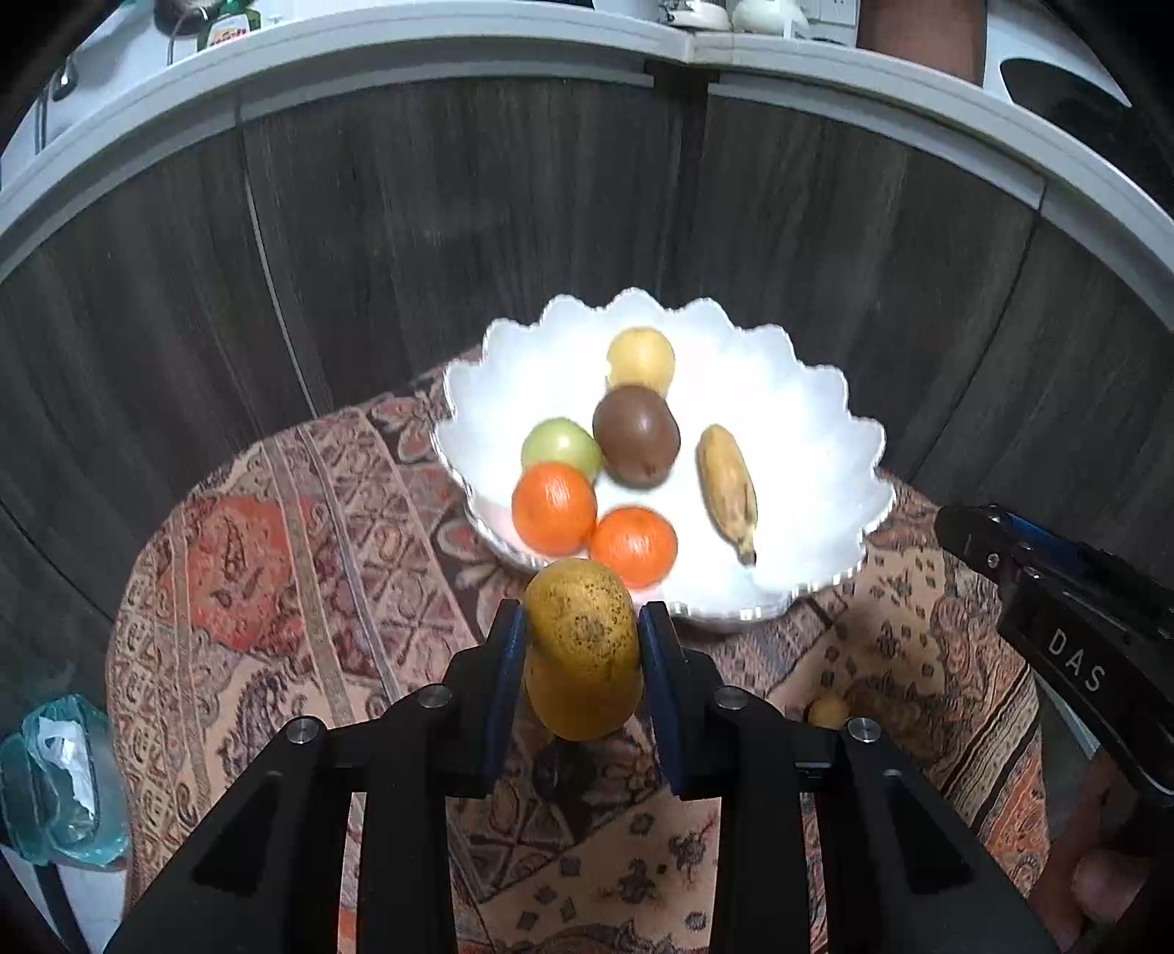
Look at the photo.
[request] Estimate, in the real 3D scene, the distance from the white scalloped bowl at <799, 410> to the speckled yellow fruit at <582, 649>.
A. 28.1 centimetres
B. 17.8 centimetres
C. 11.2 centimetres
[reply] A
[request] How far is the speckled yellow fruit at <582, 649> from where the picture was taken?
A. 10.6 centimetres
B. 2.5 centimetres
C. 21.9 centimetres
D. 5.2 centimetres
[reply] A
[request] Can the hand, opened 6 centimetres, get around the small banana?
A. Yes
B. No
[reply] A
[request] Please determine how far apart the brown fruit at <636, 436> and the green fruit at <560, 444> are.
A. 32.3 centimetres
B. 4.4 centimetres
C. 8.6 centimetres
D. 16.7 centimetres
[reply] B
